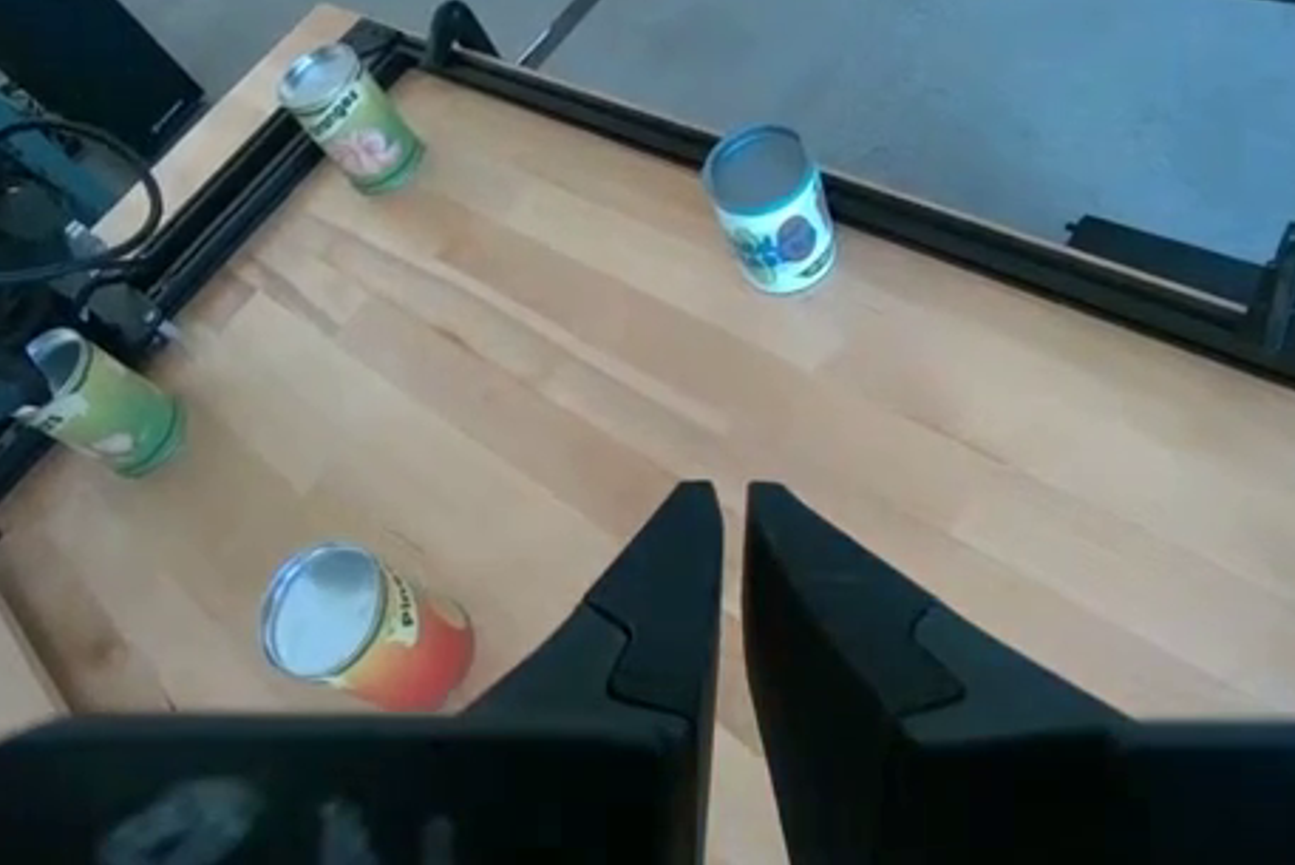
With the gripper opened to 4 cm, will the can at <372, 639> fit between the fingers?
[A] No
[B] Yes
A
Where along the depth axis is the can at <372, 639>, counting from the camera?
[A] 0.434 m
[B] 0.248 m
A
